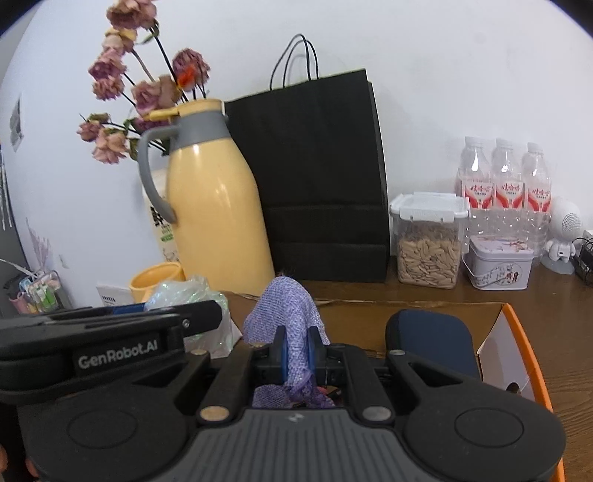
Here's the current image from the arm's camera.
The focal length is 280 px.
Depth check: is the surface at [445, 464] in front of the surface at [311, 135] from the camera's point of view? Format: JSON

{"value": true}

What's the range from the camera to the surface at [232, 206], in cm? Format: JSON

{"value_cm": 34.5}

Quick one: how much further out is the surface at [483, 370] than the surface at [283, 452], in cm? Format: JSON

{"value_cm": 17.3}

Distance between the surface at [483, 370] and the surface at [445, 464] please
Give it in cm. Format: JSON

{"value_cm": 25.0}

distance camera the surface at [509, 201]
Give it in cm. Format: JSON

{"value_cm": 35.3}

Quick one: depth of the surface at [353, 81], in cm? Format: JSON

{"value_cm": 31.0}

